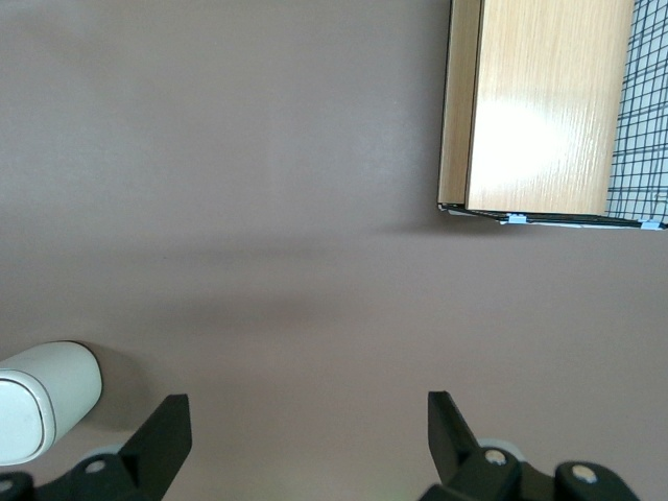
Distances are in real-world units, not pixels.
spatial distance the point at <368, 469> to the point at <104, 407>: 46 cm
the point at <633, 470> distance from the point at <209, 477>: 72 cm
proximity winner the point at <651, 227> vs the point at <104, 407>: the point at <651, 227>
